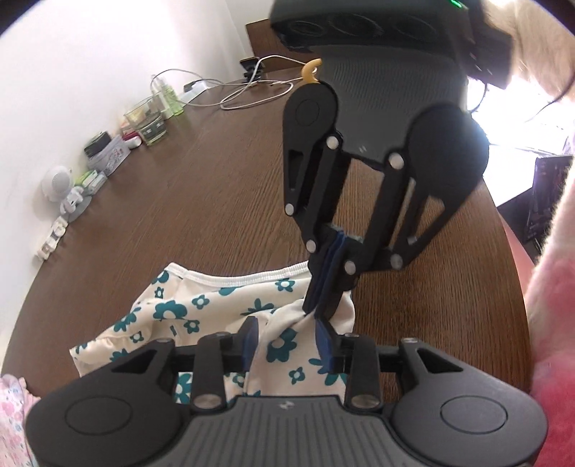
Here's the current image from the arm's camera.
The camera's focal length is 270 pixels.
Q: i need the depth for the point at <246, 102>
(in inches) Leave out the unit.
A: 20.4
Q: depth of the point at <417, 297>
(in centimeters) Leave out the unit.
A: 18.3
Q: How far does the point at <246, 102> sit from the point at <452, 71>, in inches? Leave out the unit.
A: 21.3
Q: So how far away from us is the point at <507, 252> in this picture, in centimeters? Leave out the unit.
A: 17.7
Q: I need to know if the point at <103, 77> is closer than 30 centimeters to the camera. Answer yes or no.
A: no
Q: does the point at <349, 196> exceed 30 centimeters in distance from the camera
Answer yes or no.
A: no
